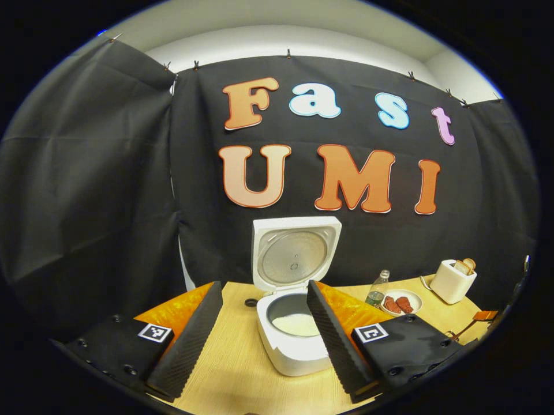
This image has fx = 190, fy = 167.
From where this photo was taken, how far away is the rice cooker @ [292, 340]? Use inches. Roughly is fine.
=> approx. 12 in
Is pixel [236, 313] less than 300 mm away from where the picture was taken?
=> no
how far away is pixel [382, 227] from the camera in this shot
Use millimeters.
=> approx. 743 mm
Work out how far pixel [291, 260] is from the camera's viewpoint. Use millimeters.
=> approx. 447 mm
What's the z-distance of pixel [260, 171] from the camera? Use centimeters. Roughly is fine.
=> approx. 76 cm
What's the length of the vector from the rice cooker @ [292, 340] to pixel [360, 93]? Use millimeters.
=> approx. 1080 mm
